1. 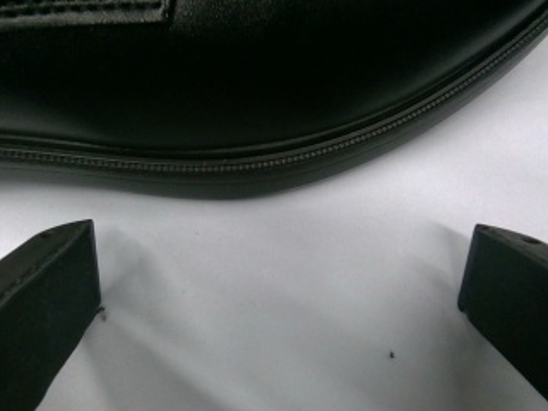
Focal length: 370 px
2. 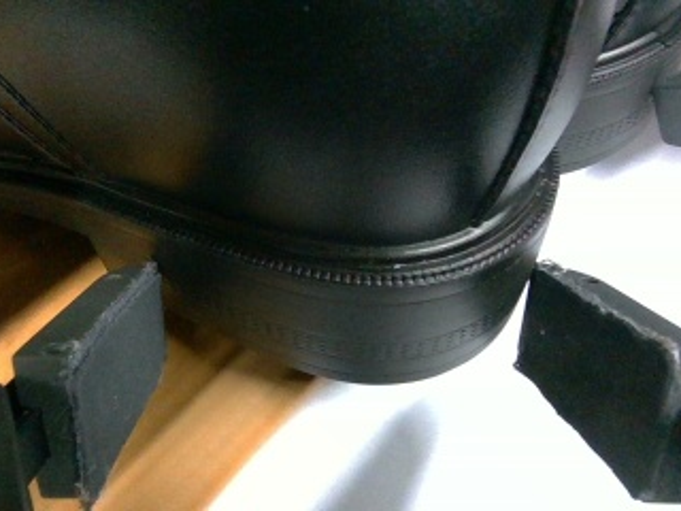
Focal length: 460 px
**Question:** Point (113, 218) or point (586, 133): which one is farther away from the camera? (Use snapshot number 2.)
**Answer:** point (586, 133)

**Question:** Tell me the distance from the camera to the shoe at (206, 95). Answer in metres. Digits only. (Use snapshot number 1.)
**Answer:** 0.093

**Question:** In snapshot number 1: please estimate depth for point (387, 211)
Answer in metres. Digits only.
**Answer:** 0.131

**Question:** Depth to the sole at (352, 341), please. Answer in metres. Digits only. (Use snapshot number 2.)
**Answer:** 0.079

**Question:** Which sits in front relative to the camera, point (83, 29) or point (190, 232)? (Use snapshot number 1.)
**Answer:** point (83, 29)

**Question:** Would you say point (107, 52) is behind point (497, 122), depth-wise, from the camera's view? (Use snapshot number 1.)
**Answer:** No

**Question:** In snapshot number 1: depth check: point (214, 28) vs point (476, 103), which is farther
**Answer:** point (476, 103)

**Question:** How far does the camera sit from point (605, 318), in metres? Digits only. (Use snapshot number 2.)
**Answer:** 0.074

